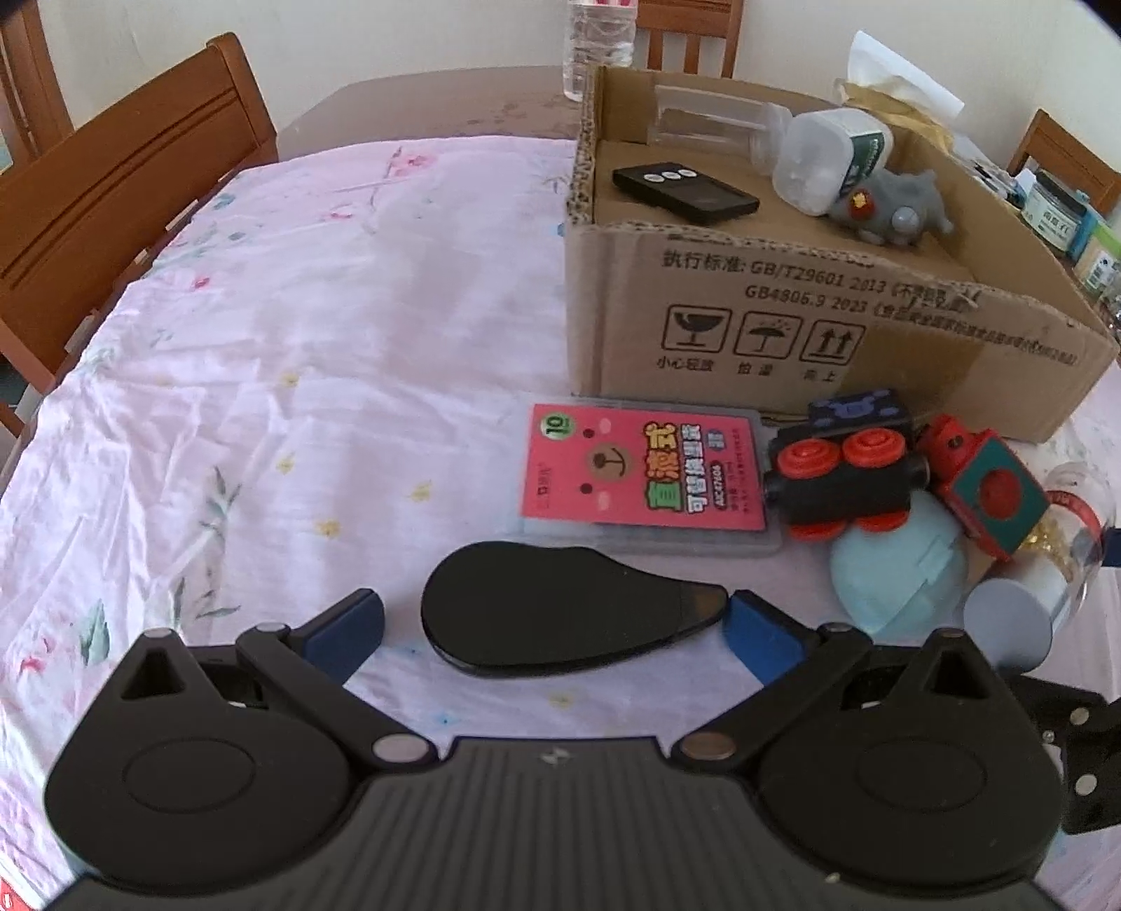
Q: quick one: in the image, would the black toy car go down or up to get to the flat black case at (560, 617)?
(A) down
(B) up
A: (A) down
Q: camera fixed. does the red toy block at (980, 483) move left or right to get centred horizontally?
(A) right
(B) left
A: (B) left
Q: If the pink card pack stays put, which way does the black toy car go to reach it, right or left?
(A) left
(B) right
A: (A) left
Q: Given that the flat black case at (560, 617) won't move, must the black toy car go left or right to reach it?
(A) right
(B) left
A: (B) left
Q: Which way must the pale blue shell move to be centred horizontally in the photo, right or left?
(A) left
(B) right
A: (A) left
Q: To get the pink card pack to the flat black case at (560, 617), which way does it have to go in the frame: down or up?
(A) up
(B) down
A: (B) down
